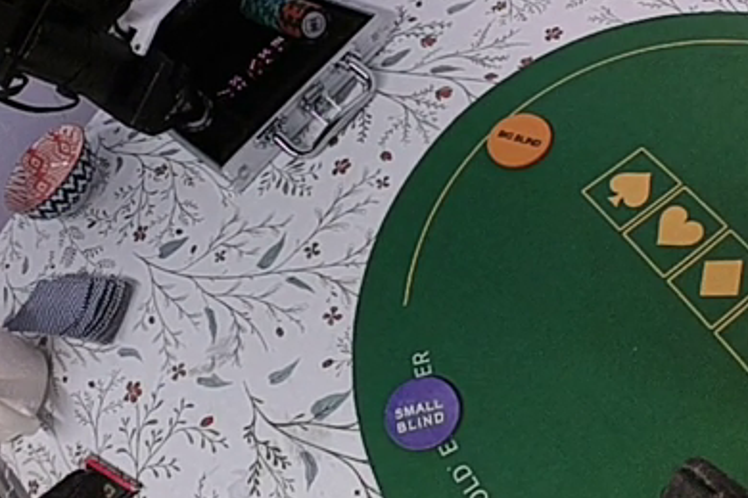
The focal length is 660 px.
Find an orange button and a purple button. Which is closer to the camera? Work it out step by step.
Orange button: at (518, 142), depth ≈ 47.6 cm
Purple button: at (424, 408), depth ≈ 37.5 cm
Depths: 37.5 < 47.6
Closer to the camera: purple button
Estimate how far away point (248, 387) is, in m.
0.438
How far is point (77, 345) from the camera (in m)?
0.525
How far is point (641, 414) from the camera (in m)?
0.326
